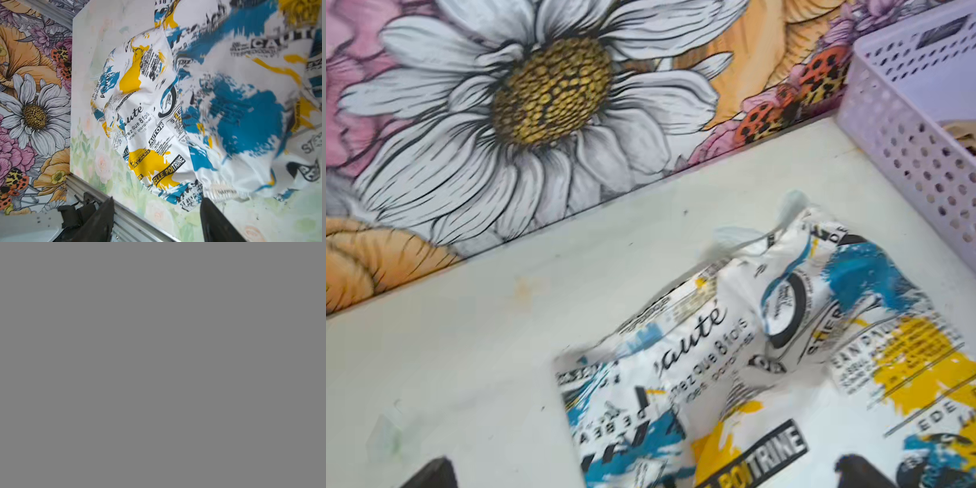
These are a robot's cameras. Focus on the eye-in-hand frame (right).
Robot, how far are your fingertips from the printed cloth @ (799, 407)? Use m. Around 0.182 m.
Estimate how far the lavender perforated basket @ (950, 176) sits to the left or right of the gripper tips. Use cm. 26.7 cm right.
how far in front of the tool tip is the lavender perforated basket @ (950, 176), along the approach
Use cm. Around 27.0 cm.
